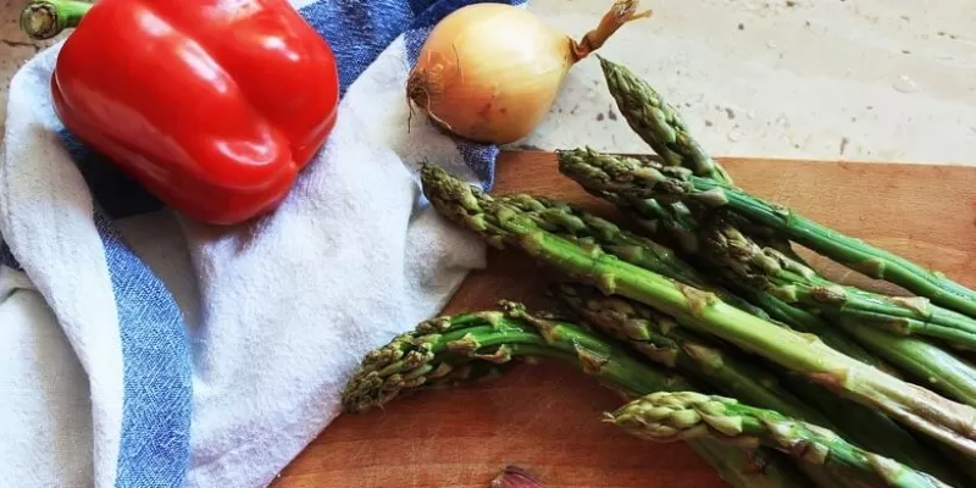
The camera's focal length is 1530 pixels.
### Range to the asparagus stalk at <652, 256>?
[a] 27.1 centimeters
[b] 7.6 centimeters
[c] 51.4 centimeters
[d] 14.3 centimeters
[c] 51.4 centimeters

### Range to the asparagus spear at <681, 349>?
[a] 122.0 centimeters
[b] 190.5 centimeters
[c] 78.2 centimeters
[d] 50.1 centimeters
[d] 50.1 centimeters

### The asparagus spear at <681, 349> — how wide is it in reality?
1.2 centimeters

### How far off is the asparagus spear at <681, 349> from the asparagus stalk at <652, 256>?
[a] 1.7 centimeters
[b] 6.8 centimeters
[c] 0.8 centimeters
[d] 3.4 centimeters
[d] 3.4 centimeters

